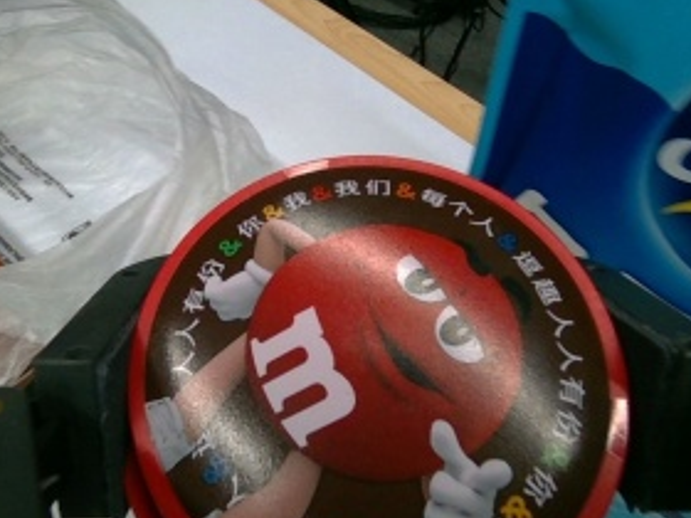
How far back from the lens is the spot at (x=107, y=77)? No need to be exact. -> 33 cm
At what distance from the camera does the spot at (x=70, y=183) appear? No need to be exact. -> 36 cm
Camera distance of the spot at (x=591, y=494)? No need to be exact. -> 7 cm
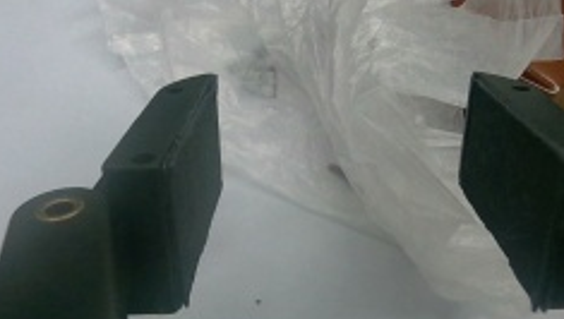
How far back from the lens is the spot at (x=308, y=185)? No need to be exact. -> 18 cm
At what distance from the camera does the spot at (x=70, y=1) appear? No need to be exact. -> 25 cm
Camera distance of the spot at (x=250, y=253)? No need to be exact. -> 17 cm
